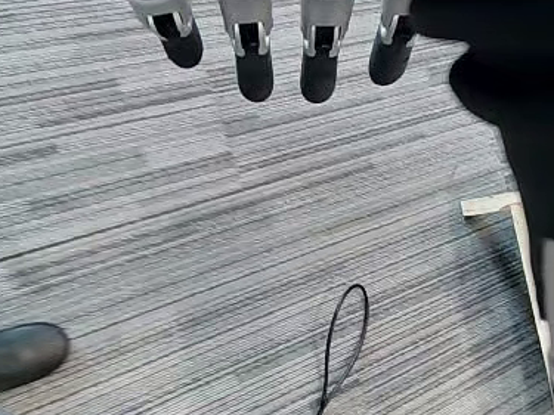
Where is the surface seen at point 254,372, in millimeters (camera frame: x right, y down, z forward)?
(-28, 214, 596)

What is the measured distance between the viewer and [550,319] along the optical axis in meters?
0.075

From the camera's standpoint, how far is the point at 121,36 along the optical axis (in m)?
0.586

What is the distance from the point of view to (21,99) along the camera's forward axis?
1.781 feet

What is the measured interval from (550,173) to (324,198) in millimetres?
597

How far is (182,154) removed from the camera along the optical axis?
1.949ft

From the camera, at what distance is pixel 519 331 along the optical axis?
74.6 cm

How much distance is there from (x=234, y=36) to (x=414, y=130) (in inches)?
24.28

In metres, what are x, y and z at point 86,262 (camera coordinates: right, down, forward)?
(-0.219, 0.063, 0.543)

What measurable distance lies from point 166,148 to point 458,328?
513 mm

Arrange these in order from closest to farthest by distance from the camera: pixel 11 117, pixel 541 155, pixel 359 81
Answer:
pixel 541 155 < pixel 11 117 < pixel 359 81

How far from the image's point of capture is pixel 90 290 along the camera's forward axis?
0.542 m

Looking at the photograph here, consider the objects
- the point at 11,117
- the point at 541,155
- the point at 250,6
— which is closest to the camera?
the point at 541,155

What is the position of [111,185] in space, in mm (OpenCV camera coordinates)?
(-197, -27, 562)

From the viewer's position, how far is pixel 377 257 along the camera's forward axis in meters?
0.674

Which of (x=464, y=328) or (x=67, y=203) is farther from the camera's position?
(x=464, y=328)

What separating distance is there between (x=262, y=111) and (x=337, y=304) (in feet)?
0.955

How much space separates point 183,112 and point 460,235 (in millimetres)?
468

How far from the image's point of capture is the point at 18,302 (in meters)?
0.518

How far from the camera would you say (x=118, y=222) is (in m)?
0.560

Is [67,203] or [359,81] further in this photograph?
[359,81]

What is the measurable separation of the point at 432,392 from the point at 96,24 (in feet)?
2.239

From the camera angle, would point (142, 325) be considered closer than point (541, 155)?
No
